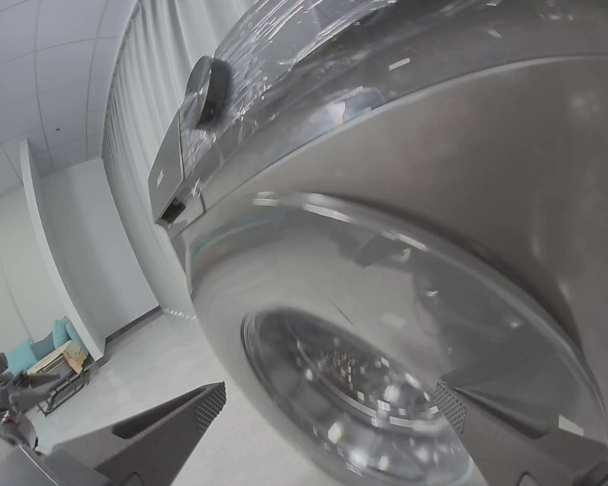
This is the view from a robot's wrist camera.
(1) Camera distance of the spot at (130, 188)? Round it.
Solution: 220 cm
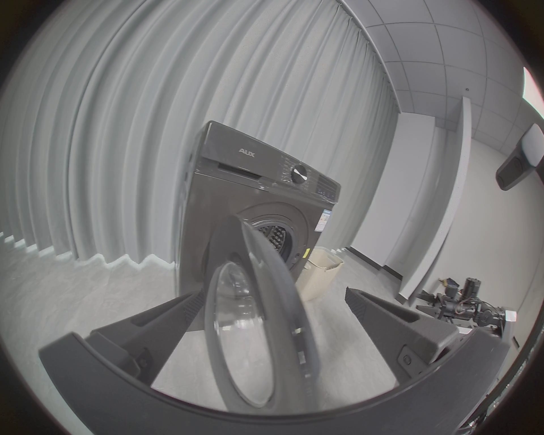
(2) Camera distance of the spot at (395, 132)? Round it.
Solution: 192 cm
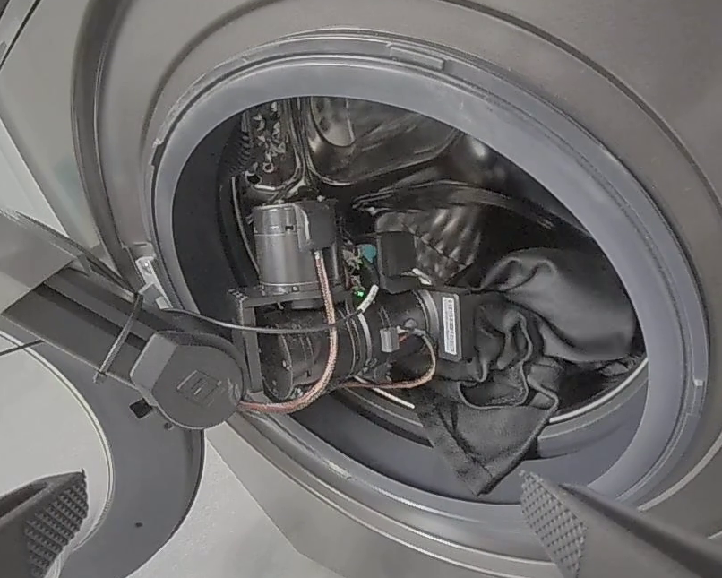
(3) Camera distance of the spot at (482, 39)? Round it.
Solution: 13 cm
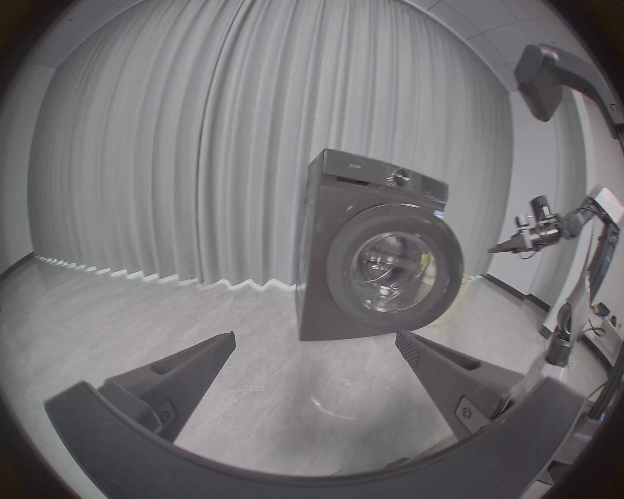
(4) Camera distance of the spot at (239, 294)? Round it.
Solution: 108 cm
